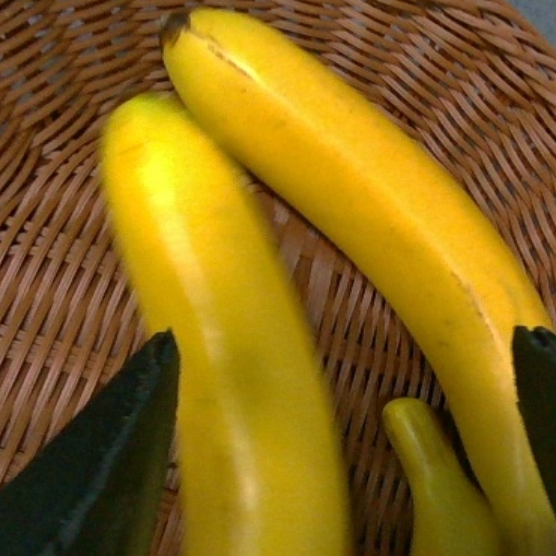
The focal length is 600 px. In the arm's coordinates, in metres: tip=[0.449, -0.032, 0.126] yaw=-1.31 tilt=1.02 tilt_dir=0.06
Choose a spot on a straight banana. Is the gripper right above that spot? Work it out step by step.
Straight banana: pixel (454, 525)
Spot straight below the gripper: (240, 394)
Offset right in the image: about 0.070 m
Offset up in the image: about -0.028 m
Image right, in the arm's axes = (cos(yaw), sin(yaw)) = (cos(-1.31), sin(-1.31)) = (0.258, -0.966)
Image up, in the arm's axes = (-sin(yaw), cos(yaw)) = (0.966, 0.258)
Move = offset right * image right + offset up * image up = 0.070 * (0.258, -0.966) + (-0.028) * (0.966, 0.258) = (-0.009, -0.075) m
New position = tip + move = (0.449, -0.032) + (-0.009, -0.075) = (0.440, -0.107) m
Distance to move = sqrt((-0.009)^2 + (-0.075)^2) = 0.076 m
Lined up (within 0.02 m)? 0.076 >= 0.02, so no
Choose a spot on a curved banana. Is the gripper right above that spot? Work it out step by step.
Curved banana: pixel (265, 96)
Spot straight below the gripper: (240, 394)
Offset right in the image: about 0.003 m
Offset up in the image: about 0.087 m
Image right, in the arm's axes = (cos(yaw), sin(yaw)) = (cos(-1.31), sin(-1.31)) = (0.258, -0.966)
Image up, in the arm's axes = (-sin(yaw), cos(yaw)) = (0.966, 0.258)
Move = offset right * image right + offset up * image up = 0.003 * (0.258, -0.966) + 0.087 * (0.966, 0.258) = (0.085, 0.020) m
New position = tip + move = (0.449, -0.032) + (0.085, 0.020) = (0.534, -0.012) m
Distance to move = sqrt(0.085^2 + 0.020^2) = 0.087 m
Lined up (within 0.02 m)? 0.087 >= 0.02, so no
